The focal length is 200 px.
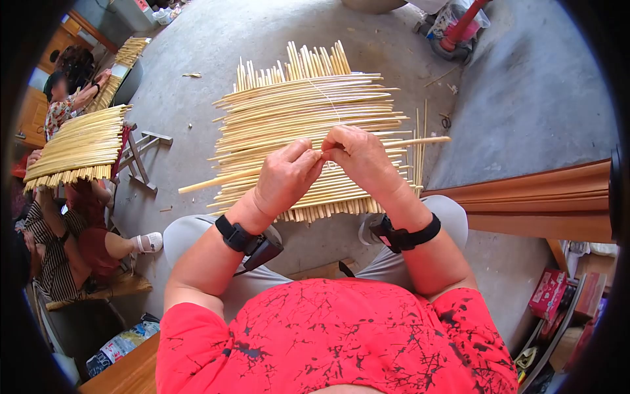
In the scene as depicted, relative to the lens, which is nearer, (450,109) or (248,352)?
(248,352)

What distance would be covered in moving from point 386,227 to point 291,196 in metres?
0.155

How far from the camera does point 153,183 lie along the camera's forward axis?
75.7 centimetres

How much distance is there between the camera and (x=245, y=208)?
0.914 ft

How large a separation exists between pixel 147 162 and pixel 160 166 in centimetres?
12.4

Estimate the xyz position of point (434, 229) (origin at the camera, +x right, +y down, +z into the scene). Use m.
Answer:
(0.167, 0.049, 0.247)

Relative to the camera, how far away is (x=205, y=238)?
0.877 ft

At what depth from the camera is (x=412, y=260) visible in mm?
264

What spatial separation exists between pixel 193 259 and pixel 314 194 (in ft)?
1.112

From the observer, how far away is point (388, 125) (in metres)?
0.523

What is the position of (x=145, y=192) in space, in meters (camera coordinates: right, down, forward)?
(-0.868, -0.013, 0.754)

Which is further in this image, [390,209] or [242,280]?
[242,280]

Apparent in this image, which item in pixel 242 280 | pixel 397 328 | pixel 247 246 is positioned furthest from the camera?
pixel 242 280

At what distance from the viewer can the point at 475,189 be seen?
17.06 inches

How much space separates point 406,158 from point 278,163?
0.688 meters

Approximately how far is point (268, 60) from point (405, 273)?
0.996 m

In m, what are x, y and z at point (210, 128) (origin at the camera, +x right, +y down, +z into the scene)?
(-0.476, -0.298, 0.781)

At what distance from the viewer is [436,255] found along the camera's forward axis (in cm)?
23.8

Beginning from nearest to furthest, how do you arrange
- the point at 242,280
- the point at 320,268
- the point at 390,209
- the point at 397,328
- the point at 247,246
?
the point at 397,328
the point at 390,209
the point at 247,246
the point at 242,280
the point at 320,268

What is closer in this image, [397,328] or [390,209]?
[397,328]

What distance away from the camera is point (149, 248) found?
0.695 metres

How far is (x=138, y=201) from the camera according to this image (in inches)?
29.51

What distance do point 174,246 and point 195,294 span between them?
0.116 metres
